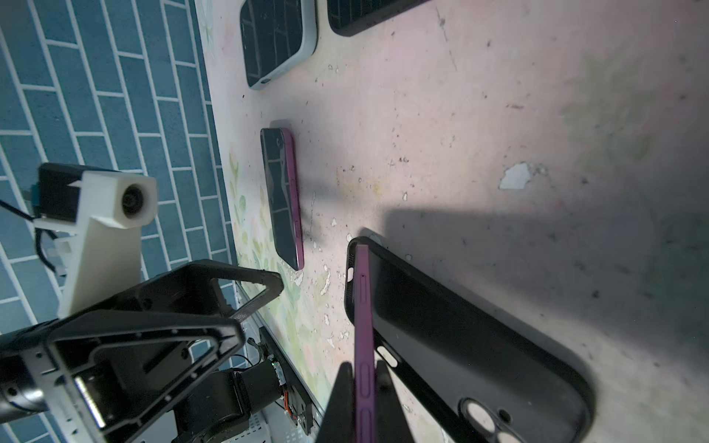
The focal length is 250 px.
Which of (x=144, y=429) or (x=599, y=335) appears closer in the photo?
(x=599, y=335)

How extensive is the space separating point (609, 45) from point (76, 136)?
0.669 meters

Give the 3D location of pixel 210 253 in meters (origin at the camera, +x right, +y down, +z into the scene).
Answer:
(-0.364, 0.048, 0.603)

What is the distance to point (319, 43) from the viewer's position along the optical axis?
0.185m

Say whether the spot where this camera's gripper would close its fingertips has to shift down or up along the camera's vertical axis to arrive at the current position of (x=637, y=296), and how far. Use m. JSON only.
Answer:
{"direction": "up", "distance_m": 0.031}

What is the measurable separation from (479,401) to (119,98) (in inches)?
26.13

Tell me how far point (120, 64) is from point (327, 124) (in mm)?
504

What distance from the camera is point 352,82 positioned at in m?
0.166

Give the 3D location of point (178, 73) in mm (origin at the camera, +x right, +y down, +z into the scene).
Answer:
(-358, -292, 491)

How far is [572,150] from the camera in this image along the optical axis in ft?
0.285

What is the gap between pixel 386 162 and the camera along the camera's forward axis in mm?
156

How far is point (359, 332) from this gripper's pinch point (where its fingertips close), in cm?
1.5

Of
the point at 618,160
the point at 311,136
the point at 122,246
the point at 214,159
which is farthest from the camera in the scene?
the point at 214,159

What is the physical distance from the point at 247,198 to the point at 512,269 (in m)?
0.409

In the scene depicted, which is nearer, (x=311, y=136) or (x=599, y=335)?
(x=599, y=335)

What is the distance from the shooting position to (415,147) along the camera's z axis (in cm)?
13.7

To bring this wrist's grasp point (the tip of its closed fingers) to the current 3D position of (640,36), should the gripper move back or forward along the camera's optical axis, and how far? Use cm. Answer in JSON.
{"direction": "back", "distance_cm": 2.3}

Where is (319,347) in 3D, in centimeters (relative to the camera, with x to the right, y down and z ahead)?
(-4.9, 12.9, 29.9)

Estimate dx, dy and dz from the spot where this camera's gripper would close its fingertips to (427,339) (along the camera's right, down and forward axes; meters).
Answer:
(0.041, 0.009, 0.054)

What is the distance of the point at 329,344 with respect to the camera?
274 millimetres

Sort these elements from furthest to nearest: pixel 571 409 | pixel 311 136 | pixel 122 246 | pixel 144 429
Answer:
pixel 311 136
pixel 122 246
pixel 144 429
pixel 571 409

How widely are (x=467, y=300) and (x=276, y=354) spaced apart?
400 mm

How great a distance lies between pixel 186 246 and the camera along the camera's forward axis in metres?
0.568

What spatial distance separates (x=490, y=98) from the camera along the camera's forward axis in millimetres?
104

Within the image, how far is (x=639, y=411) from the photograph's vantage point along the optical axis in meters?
0.086

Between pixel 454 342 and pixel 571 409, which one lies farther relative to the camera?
pixel 454 342

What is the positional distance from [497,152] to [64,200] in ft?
0.712
